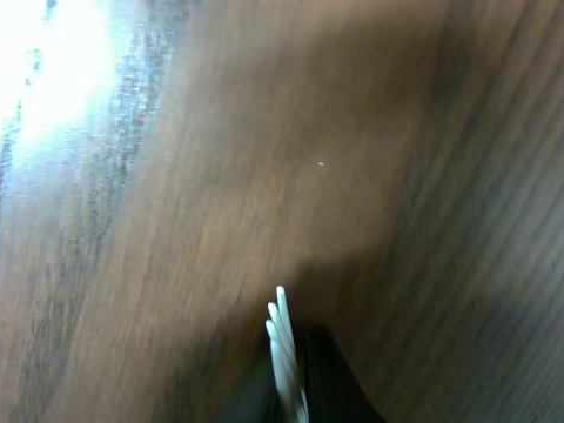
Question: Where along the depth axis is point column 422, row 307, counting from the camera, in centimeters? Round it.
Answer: 10 cm

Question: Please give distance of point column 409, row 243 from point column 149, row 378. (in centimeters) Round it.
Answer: 7 cm

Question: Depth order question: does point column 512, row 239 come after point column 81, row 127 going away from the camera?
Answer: Yes

